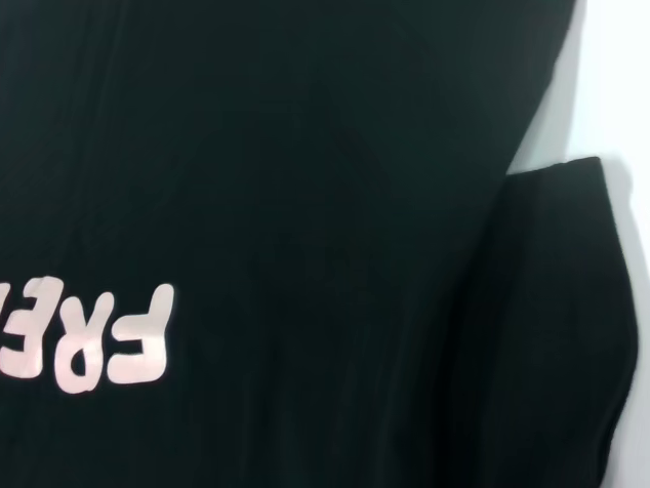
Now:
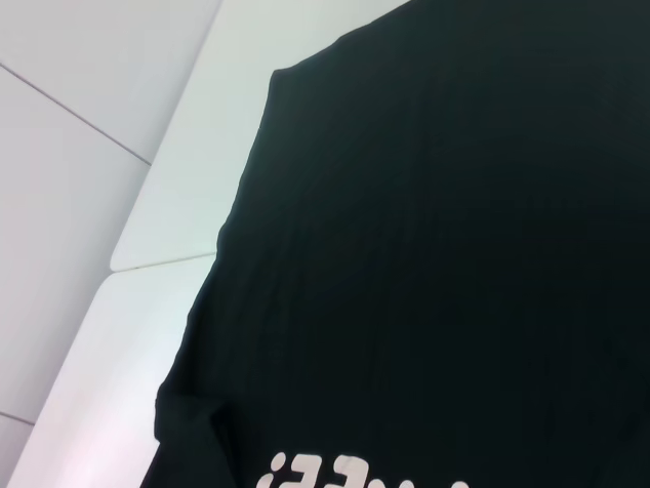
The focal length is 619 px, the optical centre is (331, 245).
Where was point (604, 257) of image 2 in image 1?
[326, 30]
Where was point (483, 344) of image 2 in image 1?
[197, 136]
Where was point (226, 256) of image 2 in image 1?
out of view
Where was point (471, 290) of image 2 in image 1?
[188, 79]
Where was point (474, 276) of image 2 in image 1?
[192, 63]
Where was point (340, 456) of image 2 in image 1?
[32, 280]
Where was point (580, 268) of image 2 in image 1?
[302, 43]
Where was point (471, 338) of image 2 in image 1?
[185, 132]
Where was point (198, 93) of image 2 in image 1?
out of view
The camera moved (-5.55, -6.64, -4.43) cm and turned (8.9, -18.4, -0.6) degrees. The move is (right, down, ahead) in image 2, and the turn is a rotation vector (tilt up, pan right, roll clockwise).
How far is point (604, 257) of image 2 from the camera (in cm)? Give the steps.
Same point in image 1: (326, 30)
Lens distortion: small
Corrected for the turn = (326, 30) rotated by (-8.9, 18.4, 0.6) degrees = (529, 127)
Disparity in y = 127 - 257 = -130 px
Pixels from centre = 127 - 245 = -118 px
Depth = (focal length * move down - pixels from centre * move ahead) / disparity = (619 * (-6.64) - (-118) * (-4.43)) / (-130) = (-4110.16 - 522.74) / (-130) = -4632.9 / (-130) = 35.6 cm
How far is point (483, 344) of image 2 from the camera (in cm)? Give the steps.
Same point in image 1: (197, 136)
Lens distortion: small
Corrected for the turn = (197, 136) rotated by (-8.9, 18.4, 0.6) degrees = (400, 235)
Disparity in y = 235 - 344 = -109 px
Pixels from centre = 235 - 245 = -10 px
Depth = (focal length * move down - pixels from centre * move ahead) / disparity = (619 * (-6.64) - (-10) * (-4.43)) / (-109) = (-4110.16 - 44.3) / (-109) = -4154.46 / (-109) = 38.1 cm
